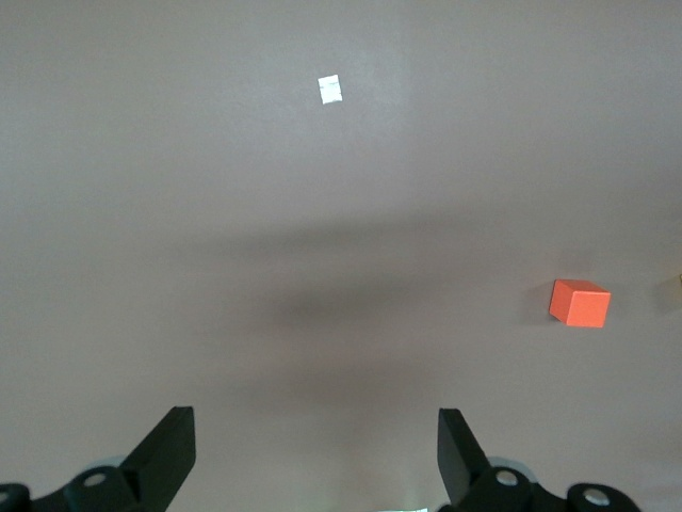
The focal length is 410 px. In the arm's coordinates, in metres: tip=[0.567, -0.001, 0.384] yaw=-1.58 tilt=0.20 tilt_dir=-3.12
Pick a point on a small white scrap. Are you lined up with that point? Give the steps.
Small white scrap: at (330, 88)
Where the gripper would land: (334, 223)
Gap right in the image ≈ 0.000 m
Gap up in the image ≈ 0.165 m
Image right, in the arm's axes = (cos(yaw), sin(yaw)) = (cos(-1.58), sin(-1.58)) = (-0.009, -1.000)
Image up, in the arm's axes = (-sin(yaw), cos(yaw)) = (1.000, -0.009)
Move = gap right × image right + gap up × image up = 0.000 × (-0.009, -1.000) + 0.165 × (1.000, -0.009) = (0.165, -0.001) m
Target = tip + move = (0.567, -0.001) + (0.165, -0.001) = (0.732, -0.002) m
Distance to move = √(0.165² + (-0.001)²) = 0.165 m
Lined up (within 0.02 m)? 0.165 ≥ 0.02, so no
